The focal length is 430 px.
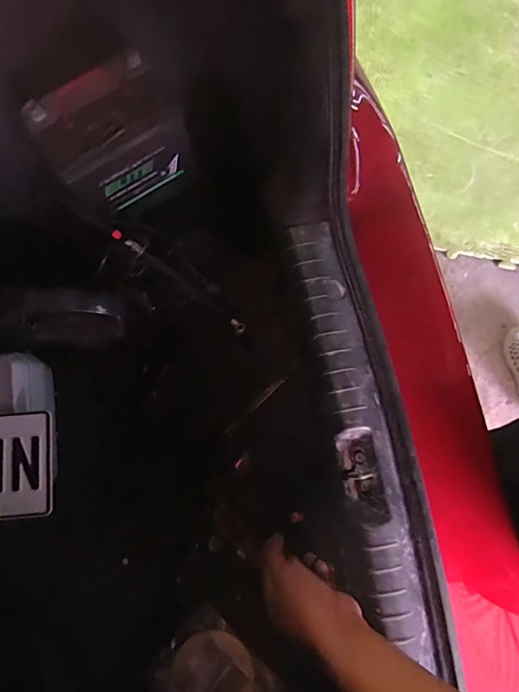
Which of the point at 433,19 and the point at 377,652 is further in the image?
the point at 433,19

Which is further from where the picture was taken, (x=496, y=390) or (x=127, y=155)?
(x=496, y=390)

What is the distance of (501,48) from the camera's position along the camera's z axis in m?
1.466

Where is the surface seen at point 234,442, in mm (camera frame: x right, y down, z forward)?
(-40, 156, 698)

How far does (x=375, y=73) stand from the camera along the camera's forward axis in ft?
4.810

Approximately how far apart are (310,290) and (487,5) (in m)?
1.629

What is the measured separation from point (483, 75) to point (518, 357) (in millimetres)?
967

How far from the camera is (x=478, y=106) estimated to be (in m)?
1.395

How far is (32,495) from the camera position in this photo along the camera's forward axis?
1.882 ft

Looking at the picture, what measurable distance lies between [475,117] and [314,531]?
4.565ft

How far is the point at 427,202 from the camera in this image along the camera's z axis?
1394 millimetres

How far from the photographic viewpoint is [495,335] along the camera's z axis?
1.265 metres

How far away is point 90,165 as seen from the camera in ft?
2.002

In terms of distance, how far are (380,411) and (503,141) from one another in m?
1.251

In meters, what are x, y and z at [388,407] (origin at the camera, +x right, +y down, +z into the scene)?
(0.165, 0.078, 0.548)

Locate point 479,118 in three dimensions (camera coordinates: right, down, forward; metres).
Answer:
(0.707, -0.731, 1.386)

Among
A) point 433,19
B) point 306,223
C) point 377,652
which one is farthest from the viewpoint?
point 433,19

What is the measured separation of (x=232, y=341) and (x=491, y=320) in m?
0.921

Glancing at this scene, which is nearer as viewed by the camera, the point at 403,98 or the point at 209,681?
the point at 209,681

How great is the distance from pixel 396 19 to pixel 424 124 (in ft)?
1.476

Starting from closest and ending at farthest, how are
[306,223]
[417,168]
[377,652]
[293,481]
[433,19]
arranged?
[377,652] → [306,223] → [293,481] → [417,168] → [433,19]

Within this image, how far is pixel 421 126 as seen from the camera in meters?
1.401

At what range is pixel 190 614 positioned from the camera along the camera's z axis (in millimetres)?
658
